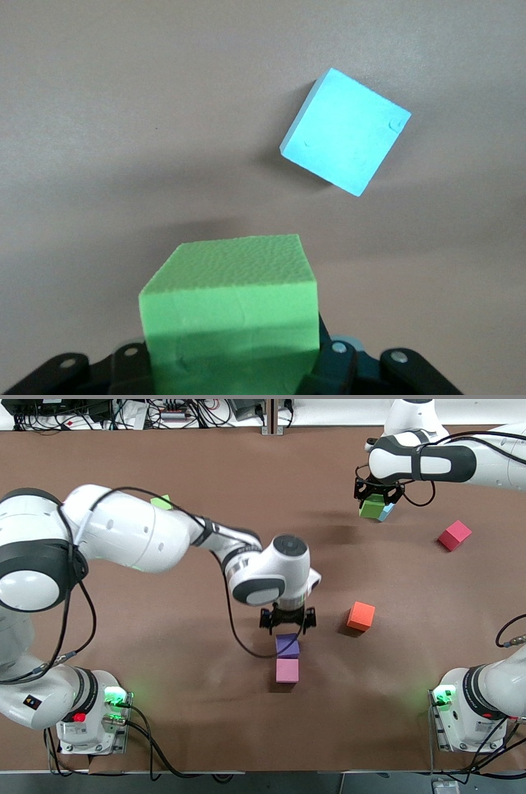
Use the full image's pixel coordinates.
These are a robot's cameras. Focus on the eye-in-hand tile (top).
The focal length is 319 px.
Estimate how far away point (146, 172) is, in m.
0.267
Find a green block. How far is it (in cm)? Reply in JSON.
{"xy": [229, 308], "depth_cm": 10.7}
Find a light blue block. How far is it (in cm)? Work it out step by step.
Location: (346, 129)
Endpoints: (318, 176), (369, 89)
Span in the image = √((369 − 318)² + (176 − 89)²) = 101 px
Actual span ≈ 6.1 cm
Distance = focal length × actual span / span in the image = 319 × 6.1 / 101 = 19.3 cm
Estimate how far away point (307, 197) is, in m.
0.269
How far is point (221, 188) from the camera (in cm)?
26.9
